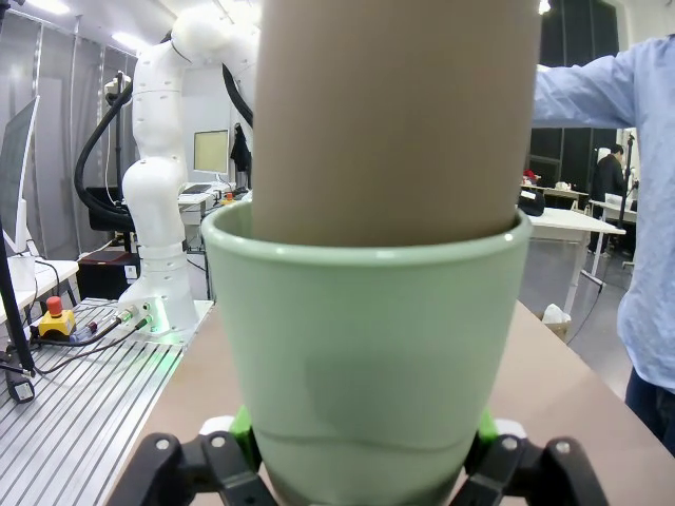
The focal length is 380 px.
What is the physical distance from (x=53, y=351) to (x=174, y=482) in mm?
863

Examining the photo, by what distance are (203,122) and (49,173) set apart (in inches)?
88.93

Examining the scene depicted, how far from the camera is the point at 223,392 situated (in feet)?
1.40

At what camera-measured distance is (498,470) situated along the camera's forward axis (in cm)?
7.7

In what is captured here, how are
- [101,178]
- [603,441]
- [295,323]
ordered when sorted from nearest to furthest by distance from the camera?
1. [295,323]
2. [603,441]
3. [101,178]

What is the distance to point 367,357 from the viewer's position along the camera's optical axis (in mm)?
61

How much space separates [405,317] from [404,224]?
1.5cm

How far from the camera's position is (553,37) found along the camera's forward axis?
197.38 inches

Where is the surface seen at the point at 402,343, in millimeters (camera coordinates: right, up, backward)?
(11, -13, -60)

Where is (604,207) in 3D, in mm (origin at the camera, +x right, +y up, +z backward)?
(2843, 625, -3282)

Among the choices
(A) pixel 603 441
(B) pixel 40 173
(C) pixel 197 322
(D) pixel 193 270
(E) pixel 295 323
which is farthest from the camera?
(B) pixel 40 173

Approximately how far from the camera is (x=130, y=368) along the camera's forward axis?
0.67 metres

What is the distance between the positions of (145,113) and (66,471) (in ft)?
2.19

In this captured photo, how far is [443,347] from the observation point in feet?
0.20

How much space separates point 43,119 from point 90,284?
2.42 metres

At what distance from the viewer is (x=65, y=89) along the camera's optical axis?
3171 mm

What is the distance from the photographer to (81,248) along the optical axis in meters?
4.07

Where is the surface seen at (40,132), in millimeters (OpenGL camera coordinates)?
(-3100, 1394, -2888)

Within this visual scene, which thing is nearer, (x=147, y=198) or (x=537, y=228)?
(x=147, y=198)

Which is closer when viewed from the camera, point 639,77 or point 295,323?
point 295,323

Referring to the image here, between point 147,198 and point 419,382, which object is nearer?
point 419,382

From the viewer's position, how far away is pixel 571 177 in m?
5.98

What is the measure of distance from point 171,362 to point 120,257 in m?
1.79
